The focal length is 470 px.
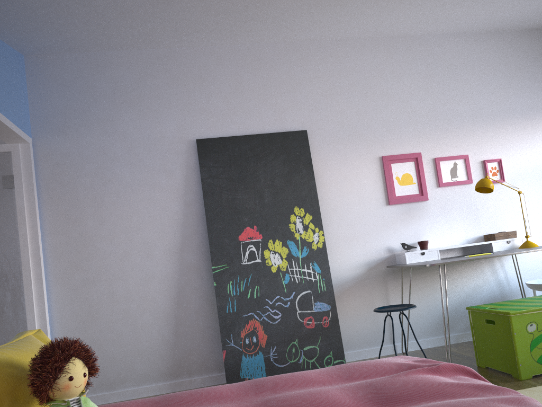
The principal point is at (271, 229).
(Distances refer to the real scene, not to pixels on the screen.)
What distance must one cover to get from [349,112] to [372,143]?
341 millimetres

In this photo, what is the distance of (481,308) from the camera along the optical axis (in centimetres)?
319

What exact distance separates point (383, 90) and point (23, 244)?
3.28 m

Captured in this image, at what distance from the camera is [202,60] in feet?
13.2

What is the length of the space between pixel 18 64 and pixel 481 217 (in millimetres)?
4107

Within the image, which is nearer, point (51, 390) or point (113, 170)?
point (51, 390)

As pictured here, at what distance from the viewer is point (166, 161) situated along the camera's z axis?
12.8 ft

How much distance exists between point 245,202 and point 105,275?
1261 mm

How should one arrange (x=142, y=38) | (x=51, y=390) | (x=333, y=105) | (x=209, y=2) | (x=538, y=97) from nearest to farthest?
(x=51, y=390) → (x=209, y=2) → (x=142, y=38) → (x=333, y=105) → (x=538, y=97)

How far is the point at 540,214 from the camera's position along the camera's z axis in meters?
4.38

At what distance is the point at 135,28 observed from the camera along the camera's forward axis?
335 cm

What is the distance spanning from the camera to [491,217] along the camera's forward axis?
430 centimetres

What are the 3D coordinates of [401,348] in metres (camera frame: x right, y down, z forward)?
(1.11, 1.02, 4.01)

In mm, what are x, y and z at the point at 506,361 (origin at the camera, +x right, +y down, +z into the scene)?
(1496, 840, 2979)

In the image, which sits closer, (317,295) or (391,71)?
(317,295)

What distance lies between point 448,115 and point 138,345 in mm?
3388

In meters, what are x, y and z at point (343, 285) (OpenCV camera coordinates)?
(0.62, 0.48, 4.02)

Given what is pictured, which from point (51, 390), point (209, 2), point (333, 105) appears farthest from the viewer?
point (333, 105)

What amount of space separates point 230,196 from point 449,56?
247 centimetres

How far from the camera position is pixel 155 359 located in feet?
12.2

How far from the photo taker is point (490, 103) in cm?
441

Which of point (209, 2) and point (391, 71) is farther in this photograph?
point (391, 71)

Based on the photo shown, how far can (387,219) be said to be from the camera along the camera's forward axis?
4.14 m
